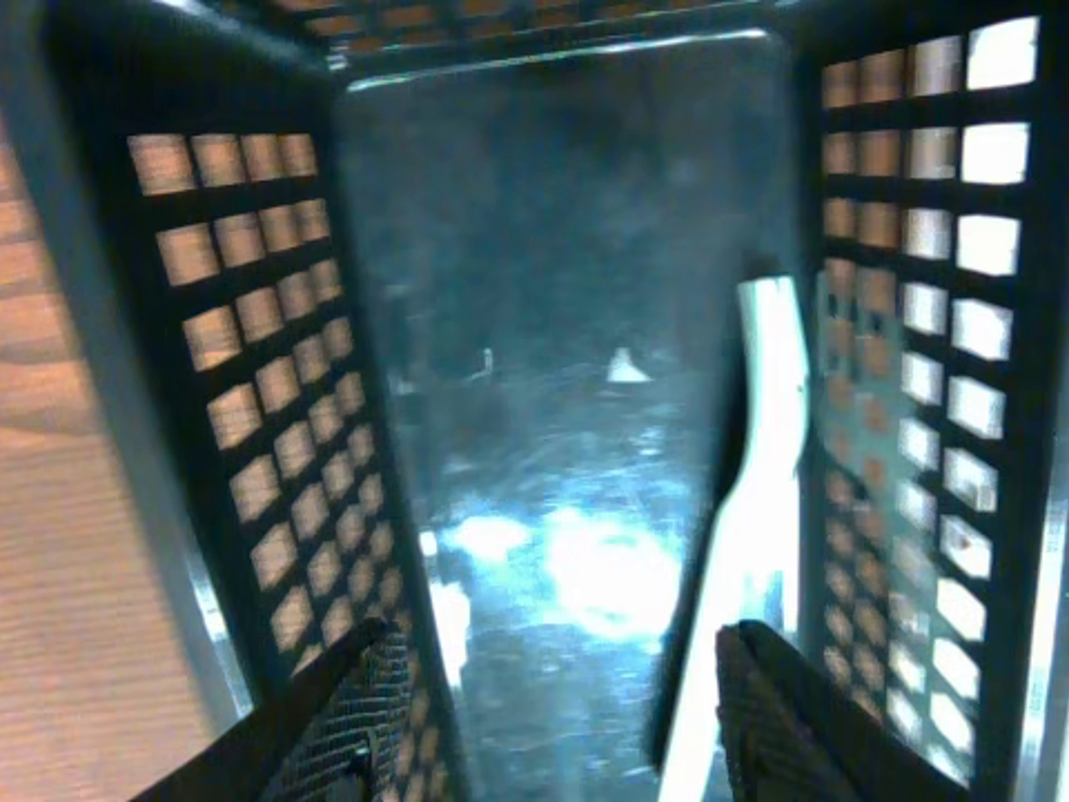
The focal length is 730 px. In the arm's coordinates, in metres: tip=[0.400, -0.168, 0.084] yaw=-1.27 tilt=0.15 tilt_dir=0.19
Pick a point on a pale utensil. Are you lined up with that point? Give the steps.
Pale utensil: at (758, 491)
Going straight down, the gripper lands at: (540, 426)
Offset right in the picture ≈ 0.056 m
Offset up in the picture ≈ -0.016 m
Picture right, in the arm's axes = (cos(yaw), sin(yaw)) = (cos(-1.27), sin(-1.27)) = (0.296, -0.955)
Picture up, in the arm's axes = (-sin(yaw), cos(yaw)) = (0.955, 0.296)
Move = offset right * picture right + offset up * picture up = 0.056 * (0.296, -0.955) + (-0.016) * (0.955, 0.296) = (0.001, -0.058) m
Target = tip + move = (0.400, -0.168) + (0.001, -0.058) = (0.401, -0.226) m
Length of the move = sqrt(0.001^2 + (-0.058)^2) = 0.058 m
Lined up (within 0.02 m)? 0.058 >= 0.02, so no
